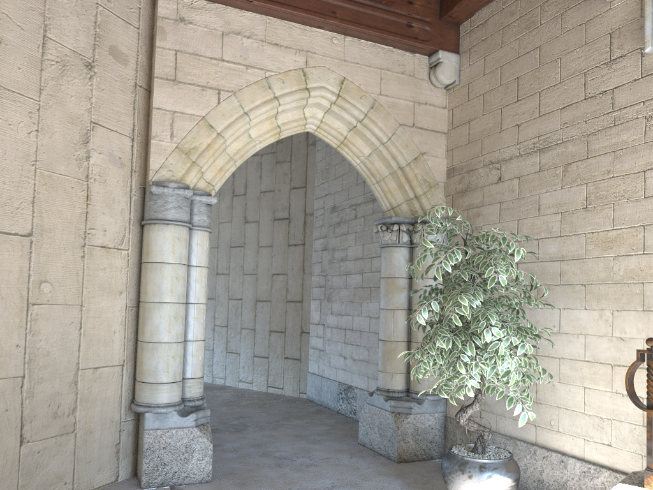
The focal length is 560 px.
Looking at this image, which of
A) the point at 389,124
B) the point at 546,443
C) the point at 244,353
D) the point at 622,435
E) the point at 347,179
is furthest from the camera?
the point at 244,353

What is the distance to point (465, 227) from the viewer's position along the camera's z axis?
307 cm

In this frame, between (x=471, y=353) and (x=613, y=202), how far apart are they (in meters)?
1.09

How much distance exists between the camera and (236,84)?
11.7ft

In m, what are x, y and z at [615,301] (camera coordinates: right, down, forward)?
(1.46, 0.15, 2.86)

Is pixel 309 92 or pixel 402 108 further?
pixel 402 108

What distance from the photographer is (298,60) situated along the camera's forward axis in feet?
12.3

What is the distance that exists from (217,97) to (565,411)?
9.03 ft

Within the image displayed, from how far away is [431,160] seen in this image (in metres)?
4.17

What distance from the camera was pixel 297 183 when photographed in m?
6.70

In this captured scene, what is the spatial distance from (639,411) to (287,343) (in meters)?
4.39

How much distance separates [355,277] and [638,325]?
3.02 m

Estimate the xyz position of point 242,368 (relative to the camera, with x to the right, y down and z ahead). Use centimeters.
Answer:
(-106, 121, 706)

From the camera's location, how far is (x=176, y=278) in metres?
3.33

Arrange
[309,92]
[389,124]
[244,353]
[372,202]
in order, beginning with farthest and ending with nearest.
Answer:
[244,353], [372,202], [389,124], [309,92]

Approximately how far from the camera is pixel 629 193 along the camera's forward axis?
9.24ft

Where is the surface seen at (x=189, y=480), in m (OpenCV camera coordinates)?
(-0.80, 1.22, 3.30)

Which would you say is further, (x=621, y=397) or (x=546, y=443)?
(x=546, y=443)

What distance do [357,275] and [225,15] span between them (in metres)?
2.67

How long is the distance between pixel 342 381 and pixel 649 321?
132 inches

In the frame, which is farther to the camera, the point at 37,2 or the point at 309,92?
the point at 309,92

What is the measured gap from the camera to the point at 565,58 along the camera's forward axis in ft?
10.6

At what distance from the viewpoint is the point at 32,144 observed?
2775 millimetres
